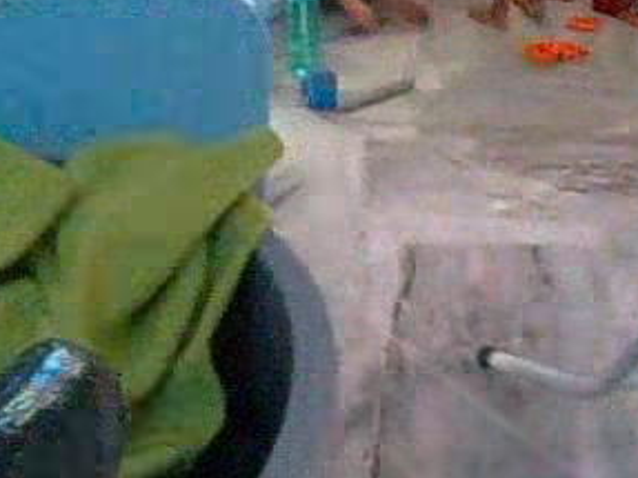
Q1. Roughly how far is point (274, 247) from point (221, 387) in the actual scene? Report lengths in centimetres. A rough figure will do. Spell it out.
A1. Six centimetres.

Q2. For this image, determine the depth of point (385, 410). Report lengths in centimetres. A rough figure will do. Spell it out.
A2. One hundred seven centimetres.

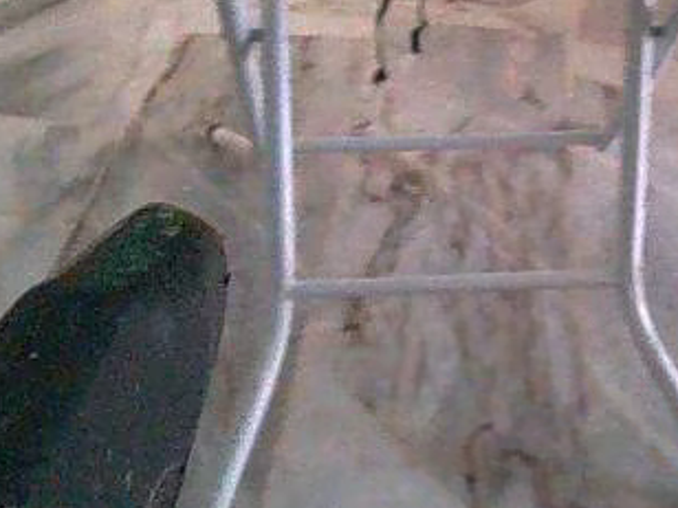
Q3. Roughly how far is point (86, 199) from the table legs at (285, 117) in the actual scene? Report lengths in centimetres. A rough figure will do. Spell it out.
A3. Forty-five centimetres.

Q4. For this image, determine the depth of the table legs at (285, 117). Report lengths in centimetres. A rough figure will do. Spell it out.
A4. Seventy-eight centimetres.

